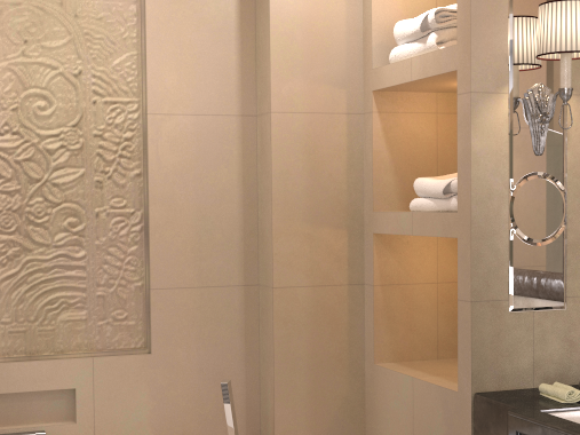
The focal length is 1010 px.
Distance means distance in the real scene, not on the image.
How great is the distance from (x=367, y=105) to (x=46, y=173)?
1.20 metres

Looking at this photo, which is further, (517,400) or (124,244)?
(124,244)

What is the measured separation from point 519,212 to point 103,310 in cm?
152

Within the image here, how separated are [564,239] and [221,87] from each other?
1366 mm

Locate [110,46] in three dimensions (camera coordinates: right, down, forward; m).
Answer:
(-0.65, -0.62, 3.67)

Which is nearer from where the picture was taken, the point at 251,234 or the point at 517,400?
the point at 517,400

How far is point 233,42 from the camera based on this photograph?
12.5ft

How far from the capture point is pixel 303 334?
148 inches

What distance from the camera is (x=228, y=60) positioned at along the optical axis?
380 centimetres

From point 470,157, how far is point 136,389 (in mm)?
1486

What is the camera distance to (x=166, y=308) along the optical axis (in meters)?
3.73

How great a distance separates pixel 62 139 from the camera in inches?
142

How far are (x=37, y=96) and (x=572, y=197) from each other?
1855mm

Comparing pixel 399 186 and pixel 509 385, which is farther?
pixel 399 186

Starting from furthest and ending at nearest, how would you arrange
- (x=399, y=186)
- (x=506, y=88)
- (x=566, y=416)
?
(x=399, y=186) > (x=506, y=88) > (x=566, y=416)

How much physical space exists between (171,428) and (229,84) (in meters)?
1.30

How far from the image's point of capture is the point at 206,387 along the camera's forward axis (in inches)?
149

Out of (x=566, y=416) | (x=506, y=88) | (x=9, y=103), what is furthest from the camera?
(x=9, y=103)

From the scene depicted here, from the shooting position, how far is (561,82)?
3.08 meters

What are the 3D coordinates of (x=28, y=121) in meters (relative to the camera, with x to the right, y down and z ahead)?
(-0.93, -0.34, 3.57)

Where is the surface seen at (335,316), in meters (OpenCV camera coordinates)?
(0.17, 0.37, 3.81)

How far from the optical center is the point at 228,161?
3805 mm

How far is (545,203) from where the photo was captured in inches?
127
